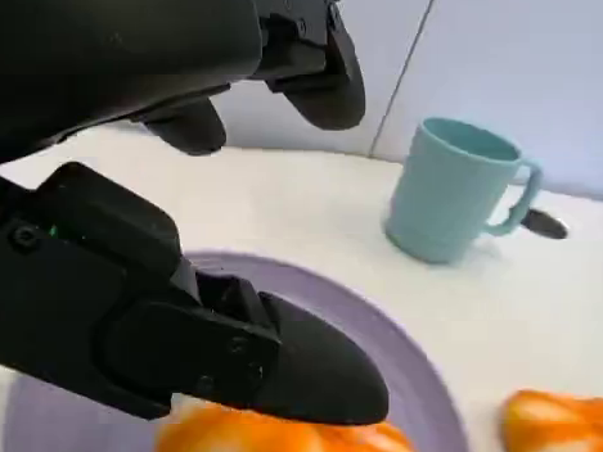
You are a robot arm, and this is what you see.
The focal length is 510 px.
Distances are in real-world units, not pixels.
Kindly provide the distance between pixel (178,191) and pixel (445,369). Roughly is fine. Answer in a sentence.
I'd say 23 centimetres.
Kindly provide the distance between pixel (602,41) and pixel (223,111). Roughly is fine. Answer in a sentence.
I'd say 35 centimetres.
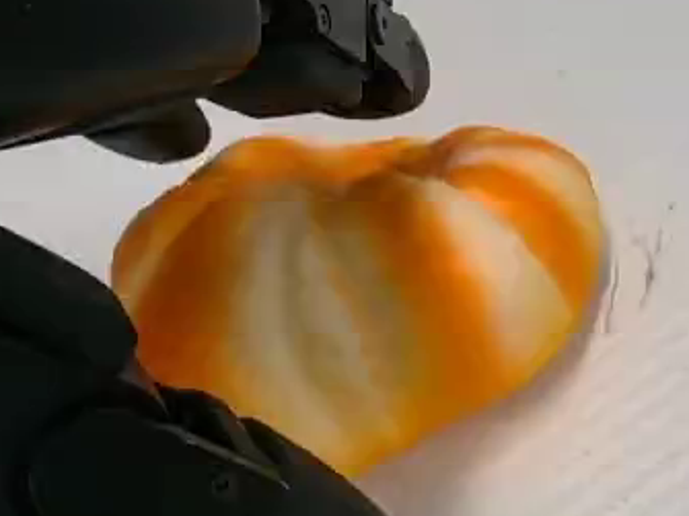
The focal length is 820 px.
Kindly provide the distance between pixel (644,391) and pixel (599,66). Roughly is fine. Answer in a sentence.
I'd say 11 centimetres.
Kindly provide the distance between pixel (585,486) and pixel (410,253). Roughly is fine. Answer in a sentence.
I'd say 5 centimetres.
